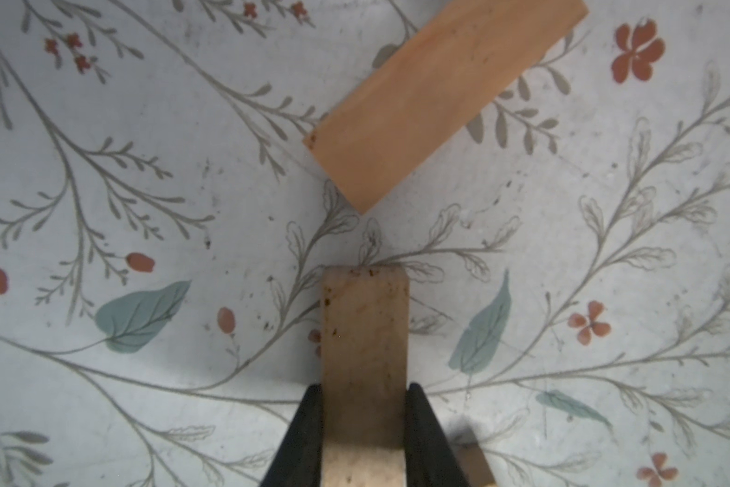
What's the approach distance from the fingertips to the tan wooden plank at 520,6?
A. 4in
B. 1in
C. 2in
B. 1in
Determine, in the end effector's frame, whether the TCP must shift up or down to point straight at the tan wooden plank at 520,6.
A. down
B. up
B. up
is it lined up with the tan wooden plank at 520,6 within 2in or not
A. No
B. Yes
A. No
